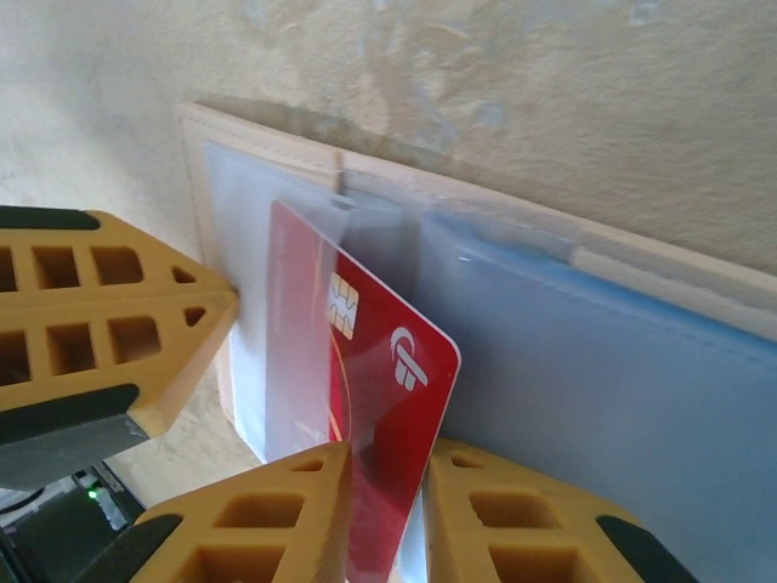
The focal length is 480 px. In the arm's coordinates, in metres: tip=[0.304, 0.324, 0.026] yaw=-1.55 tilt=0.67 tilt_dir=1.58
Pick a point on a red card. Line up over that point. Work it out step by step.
Red card: pixel (395, 364)
Where the gripper would land: (389, 461)
Offset right in the picture ~ 0.004 m
Offset up in the picture ~ 0.026 m
Picture right, in the arm's axes = (cos(yaw), sin(yaw)) = (cos(-1.55), sin(-1.55)) = (0.021, -1.000)
Picture up, in the arm's axes = (-sin(yaw), cos(yaw)) = (1.000, 0.021)
Move = offset right * picture right + offset up * picture up = 0.004 * (0.021, -1.000) + 0.026 * (1.000, 0.021) = (0.026, -0.003) m
Goal = tip + move = (0.304, 0.324) + (0.026, -0.003) = (0.330, 0.321) m
Length of the move = sqrt(0.026**2 + (-0.003)**2) = 0.026 m
Lined up before moving (within 0.02 m)? 0.026 >= 0.02, so no
